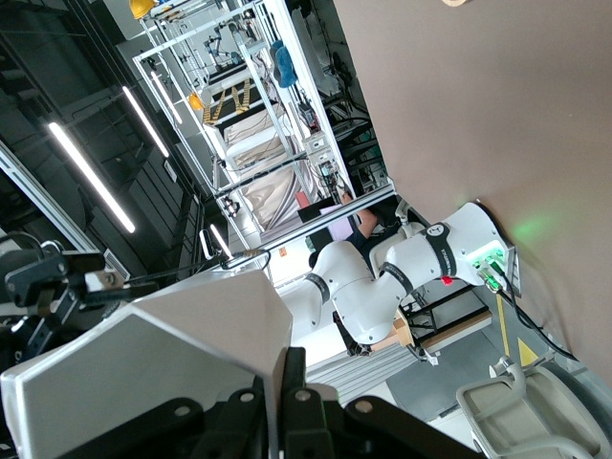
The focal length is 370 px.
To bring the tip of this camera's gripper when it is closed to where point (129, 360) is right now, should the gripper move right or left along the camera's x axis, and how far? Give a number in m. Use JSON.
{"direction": "left", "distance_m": 0.064}

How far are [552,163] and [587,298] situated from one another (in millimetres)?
251

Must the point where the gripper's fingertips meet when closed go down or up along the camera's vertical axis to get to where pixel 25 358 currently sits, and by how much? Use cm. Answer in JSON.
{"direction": "down", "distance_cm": 3.7}

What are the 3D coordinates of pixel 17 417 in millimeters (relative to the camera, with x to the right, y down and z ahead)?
(-98, 63, 124)

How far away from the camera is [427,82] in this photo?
84.2 cm

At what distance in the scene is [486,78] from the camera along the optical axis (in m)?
0.63

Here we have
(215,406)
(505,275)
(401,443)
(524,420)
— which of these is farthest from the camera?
(524,420)

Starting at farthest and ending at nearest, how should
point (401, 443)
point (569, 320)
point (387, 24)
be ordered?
point (387, 24) > point (569, 320) > point (401, 443)

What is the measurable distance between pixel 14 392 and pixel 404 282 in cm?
79.6

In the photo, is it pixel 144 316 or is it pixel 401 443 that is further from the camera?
pixel 144 316

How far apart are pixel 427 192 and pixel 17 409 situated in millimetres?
1186

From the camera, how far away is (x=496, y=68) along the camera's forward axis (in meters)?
0.59

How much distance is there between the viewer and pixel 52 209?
1.37m

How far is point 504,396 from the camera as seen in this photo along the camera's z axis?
1672 mm

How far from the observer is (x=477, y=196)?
33.85 inches

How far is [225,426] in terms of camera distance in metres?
0.10

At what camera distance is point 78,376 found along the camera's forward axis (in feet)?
0.45

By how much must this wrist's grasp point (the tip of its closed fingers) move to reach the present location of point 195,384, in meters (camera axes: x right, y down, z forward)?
(-0.046, 0.017, 0.020)

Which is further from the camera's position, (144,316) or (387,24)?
(387,24)

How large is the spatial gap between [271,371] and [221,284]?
0.187ft

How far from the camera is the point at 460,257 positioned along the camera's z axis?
820 mm

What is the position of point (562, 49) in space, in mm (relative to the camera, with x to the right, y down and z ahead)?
(317, -227, 457)

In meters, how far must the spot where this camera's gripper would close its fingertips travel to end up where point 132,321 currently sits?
0.07

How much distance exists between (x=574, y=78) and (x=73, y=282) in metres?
0.60

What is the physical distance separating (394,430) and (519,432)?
193.0 cm

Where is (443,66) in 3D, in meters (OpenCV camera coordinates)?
(0.274, -0.335, 0.747)
